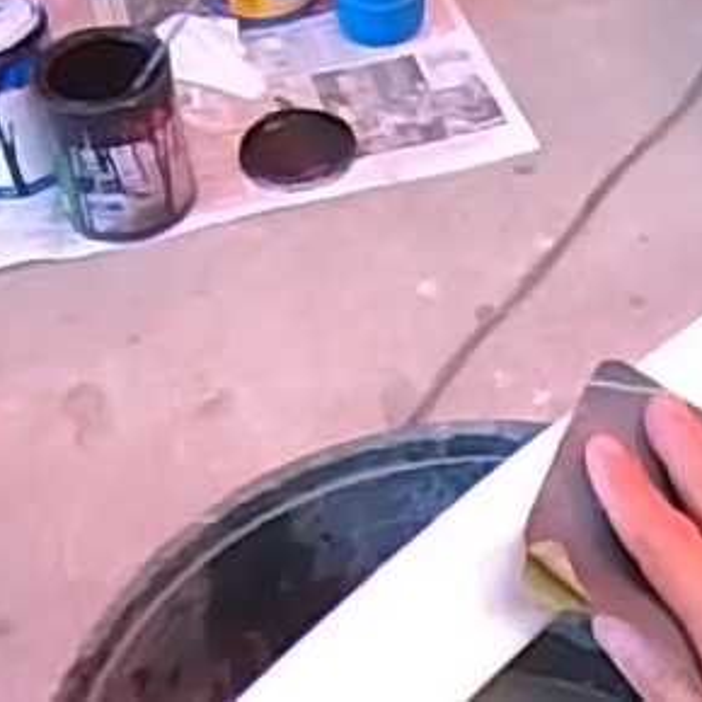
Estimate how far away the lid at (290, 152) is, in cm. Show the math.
Endpoints: (238, 147), (357, 147)
Actual span ≈ 9.8 cm
Span in pixels = 357 − 238 = 119 px
Focal length ≈ 1420 px
Distance from the camera = focal length × actual span / span in pixels = 1420 × 9.8 / 119 = 116.9 cm
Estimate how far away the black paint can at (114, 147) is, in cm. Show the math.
Endpoints: (90, 28), (142, 240)
Actual span ≈ 16.7 cm
Span in pixels = √((142 − 90)² + (240 − 28)²) = 218 px
Distance from the camera = focal length × actual span / span in pixels = 1420 × 16.7 / 218 = 108.8 cm
